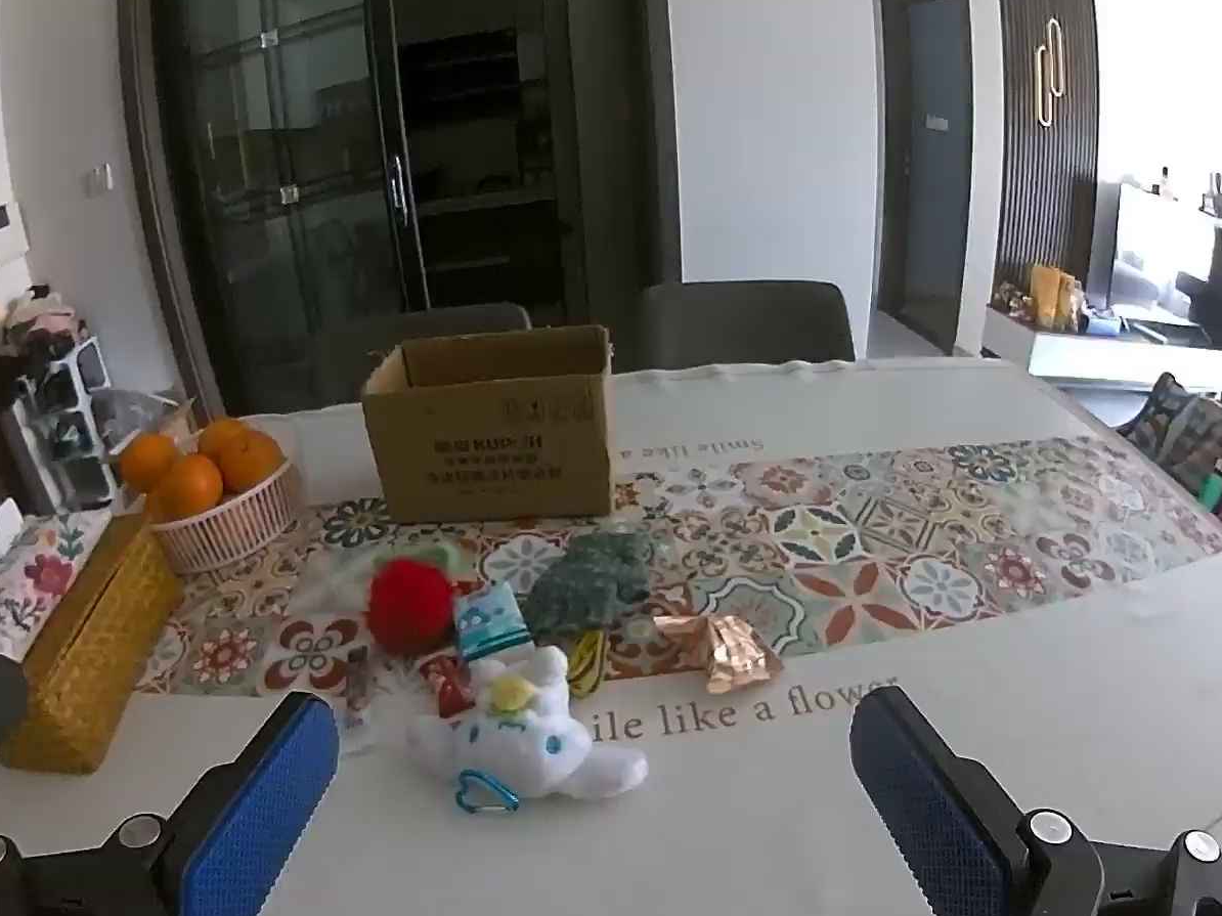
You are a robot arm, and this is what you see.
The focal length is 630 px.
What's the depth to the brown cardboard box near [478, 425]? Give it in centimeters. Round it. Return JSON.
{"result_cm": 56}
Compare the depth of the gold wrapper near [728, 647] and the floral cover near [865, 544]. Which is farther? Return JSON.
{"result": "floral cover"}
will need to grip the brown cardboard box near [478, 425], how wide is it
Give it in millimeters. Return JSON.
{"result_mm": 228}
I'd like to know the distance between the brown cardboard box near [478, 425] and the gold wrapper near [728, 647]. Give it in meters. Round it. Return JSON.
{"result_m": 0.30}
